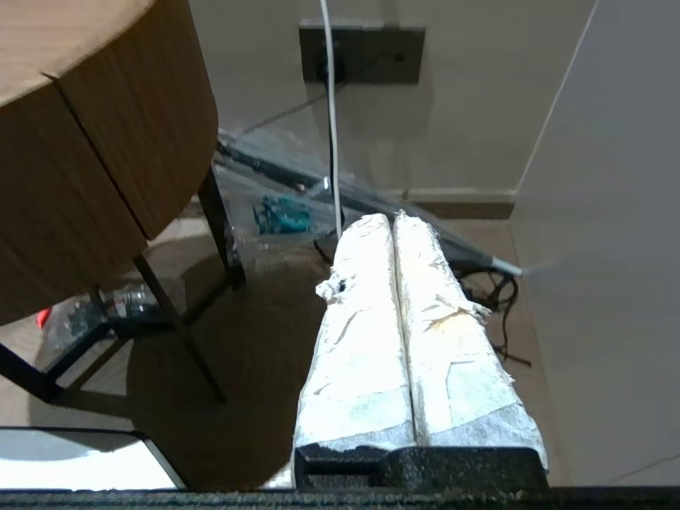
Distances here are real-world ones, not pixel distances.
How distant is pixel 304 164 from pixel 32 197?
554mm

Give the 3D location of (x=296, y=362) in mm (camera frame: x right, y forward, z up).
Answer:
(-76, 786, -186)

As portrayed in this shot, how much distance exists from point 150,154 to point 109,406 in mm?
564

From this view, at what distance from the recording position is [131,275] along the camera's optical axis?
35.08 inches

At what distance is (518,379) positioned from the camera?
30.31 inches

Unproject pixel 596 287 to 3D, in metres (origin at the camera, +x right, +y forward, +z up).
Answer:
(0.346, 0.602, -0.044)

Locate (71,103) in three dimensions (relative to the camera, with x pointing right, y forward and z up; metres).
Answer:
(-0.157, 0.268, 0.089)

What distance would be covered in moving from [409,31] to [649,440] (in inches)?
23.28

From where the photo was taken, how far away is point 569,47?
0.650m

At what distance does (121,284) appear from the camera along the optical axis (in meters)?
0.873

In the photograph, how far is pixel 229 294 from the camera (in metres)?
0.862

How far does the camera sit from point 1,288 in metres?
0.311

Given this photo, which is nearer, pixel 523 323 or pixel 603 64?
pixel 603 64

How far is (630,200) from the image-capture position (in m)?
0.523

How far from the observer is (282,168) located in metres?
0.804

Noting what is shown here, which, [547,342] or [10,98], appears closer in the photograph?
[10,98]

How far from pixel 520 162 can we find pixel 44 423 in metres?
0.927

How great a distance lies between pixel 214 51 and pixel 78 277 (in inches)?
17.97

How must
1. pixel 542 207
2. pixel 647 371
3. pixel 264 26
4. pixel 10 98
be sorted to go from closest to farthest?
1. pixel 10 98
2. pixel 647 371
3. pixel 264 26
4. pixel 542 207

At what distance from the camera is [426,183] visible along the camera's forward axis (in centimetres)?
90.0

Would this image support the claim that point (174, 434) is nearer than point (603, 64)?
No

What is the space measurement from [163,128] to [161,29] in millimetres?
69

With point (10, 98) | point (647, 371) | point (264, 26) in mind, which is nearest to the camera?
point (10, 98)
